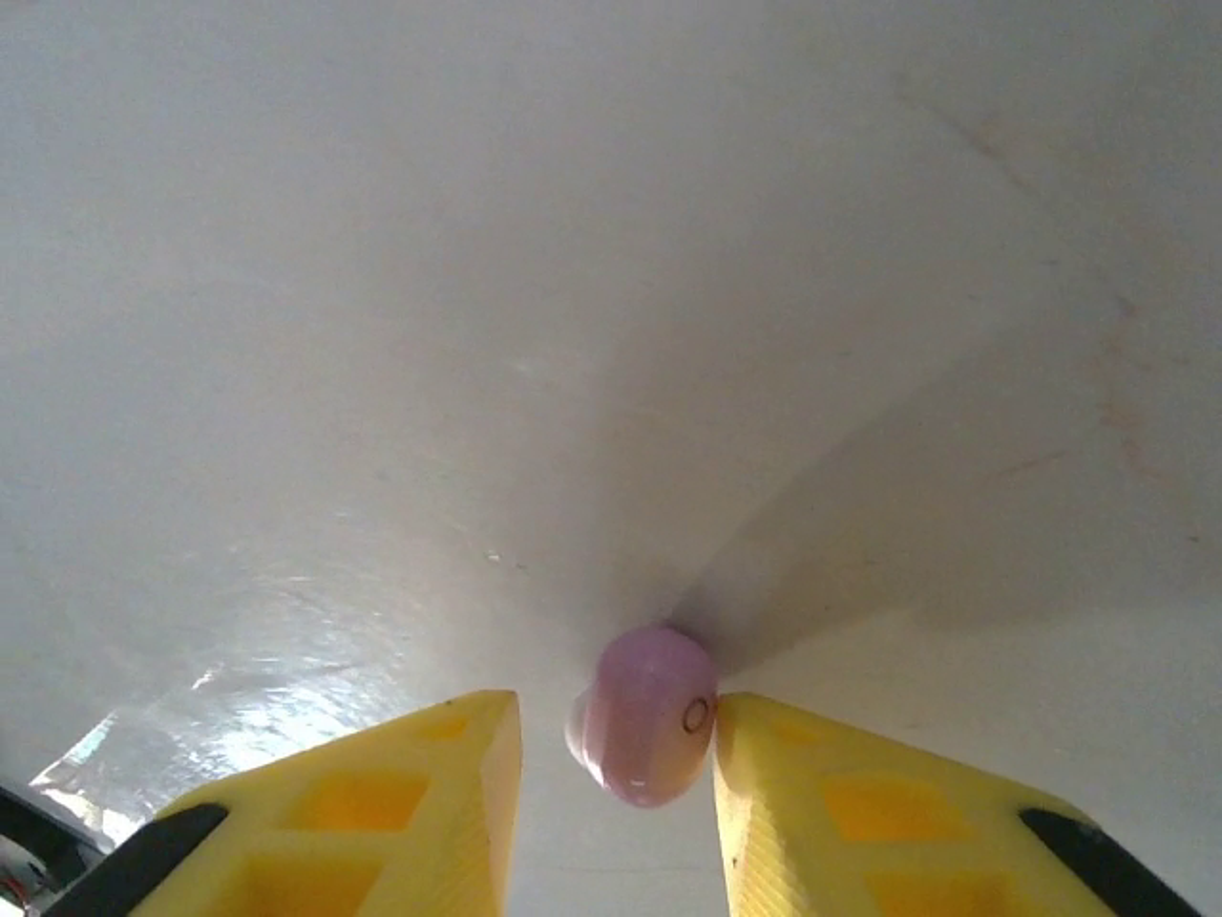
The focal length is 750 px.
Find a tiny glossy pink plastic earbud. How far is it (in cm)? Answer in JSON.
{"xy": [638, 730], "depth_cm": 8.8}
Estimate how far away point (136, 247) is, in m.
0.099
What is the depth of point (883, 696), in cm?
8.7
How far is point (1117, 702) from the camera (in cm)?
7.5
